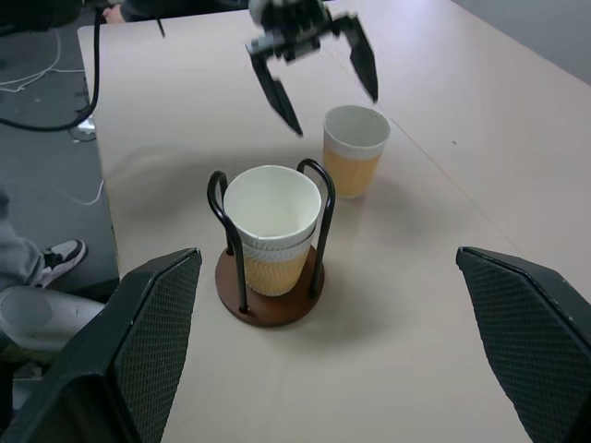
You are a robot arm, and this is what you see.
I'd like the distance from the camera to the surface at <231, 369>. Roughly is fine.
around 298 millimeters
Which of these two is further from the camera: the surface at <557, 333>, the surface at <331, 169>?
the surface at <331, 169>
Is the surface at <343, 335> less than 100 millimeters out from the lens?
no
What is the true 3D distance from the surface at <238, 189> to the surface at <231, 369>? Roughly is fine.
around 148 millimeters
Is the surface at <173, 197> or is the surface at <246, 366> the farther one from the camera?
the surface at <173, 197>
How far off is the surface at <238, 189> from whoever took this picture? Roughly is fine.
around 273 millimeters
